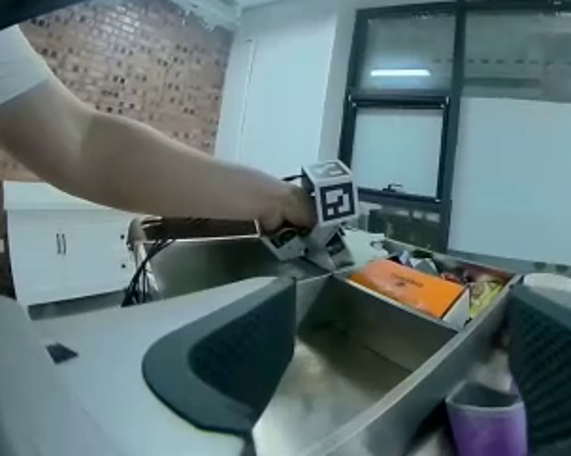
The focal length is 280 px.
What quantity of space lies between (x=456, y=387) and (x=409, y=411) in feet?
0.305

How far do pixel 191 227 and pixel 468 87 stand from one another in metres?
2.032

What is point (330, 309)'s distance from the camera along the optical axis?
0.430m

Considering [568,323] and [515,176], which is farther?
[515,176]

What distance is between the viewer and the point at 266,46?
2470mm

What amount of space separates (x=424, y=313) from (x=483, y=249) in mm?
1976

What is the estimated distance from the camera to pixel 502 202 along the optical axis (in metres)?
1.641

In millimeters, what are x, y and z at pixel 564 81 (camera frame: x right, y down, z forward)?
(1875, -951, 1133)

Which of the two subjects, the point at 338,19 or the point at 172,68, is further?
the point at 172,68

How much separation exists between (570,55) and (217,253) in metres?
2.419

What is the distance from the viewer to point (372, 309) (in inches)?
14.14

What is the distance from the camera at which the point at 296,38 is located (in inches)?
87.84

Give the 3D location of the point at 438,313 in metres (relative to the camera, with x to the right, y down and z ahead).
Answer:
(0.167, 0.110, 0.306)

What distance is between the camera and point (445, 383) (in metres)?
0.233

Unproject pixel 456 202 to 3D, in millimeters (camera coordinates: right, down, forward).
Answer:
(1250, -142, 1869)

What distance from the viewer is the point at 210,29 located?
258.2 centimetres

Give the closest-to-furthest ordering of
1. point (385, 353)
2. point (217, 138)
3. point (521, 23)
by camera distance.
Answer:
point (385, 353), point (521, 23), point (217, 138)

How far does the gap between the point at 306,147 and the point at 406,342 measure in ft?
6.977

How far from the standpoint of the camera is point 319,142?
2208 millimetres

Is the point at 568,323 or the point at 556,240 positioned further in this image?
the point at 556,240

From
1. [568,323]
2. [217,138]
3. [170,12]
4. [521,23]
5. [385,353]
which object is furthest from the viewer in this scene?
[217,138]

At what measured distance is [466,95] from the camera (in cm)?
165.0

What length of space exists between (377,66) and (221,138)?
173.9cm
